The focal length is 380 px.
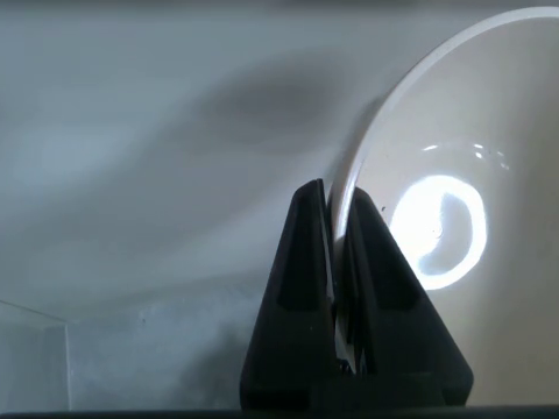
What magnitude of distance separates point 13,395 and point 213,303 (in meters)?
0.354

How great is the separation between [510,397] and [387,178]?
0.096 meters

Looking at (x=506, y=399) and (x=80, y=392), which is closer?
(x=506, y=399)

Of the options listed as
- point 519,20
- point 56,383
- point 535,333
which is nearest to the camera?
point 519,20

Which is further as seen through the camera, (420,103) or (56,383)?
(56,383)

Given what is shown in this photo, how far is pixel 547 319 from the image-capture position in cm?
15.2

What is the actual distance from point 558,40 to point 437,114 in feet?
0.138

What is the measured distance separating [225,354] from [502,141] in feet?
2.352

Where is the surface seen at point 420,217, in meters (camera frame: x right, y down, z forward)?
(0.061, 0.003, 0.159)

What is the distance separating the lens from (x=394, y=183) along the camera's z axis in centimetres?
14.9

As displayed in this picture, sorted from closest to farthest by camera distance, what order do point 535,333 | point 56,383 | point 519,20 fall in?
point 519,20 < point 535,333 < point 56,383

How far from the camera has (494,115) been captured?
14.6cm

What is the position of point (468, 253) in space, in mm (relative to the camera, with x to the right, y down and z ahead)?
(85, 20, 165)

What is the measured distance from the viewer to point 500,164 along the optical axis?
159 mm

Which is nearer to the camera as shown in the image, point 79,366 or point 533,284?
point 533,284

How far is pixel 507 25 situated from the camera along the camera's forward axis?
0.105 meters

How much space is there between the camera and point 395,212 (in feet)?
0.511

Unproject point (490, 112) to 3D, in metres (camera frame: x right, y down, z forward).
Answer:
(0.083, -0.038, 0.145)

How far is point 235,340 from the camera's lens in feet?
2.546

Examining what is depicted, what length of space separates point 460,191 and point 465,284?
1.63 inches

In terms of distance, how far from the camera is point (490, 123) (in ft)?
0.488

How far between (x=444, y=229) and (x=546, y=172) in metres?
0.050

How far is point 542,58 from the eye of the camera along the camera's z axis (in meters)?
0.123
